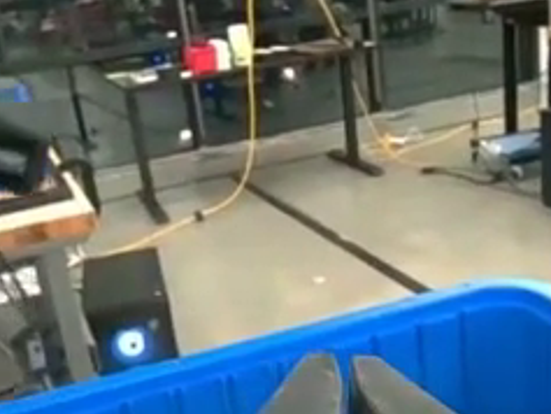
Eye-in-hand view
Operator: Pixel (82, 96) farther than pixel (359, 282) by? Use m. Digits only.
Robot: 1.55
Operator: which is deeper pixel (254, 38) or pixel (475, 201)
Robot: pixel (254, 38)
Operator: how far away is pixel (40, 61) from the camera in this shot
Use m. Digits only.
Robot: 4.62
Operator: What distance is pixel (440, 182) from the camera at? Use m. Digits only.
Robot: 4.27
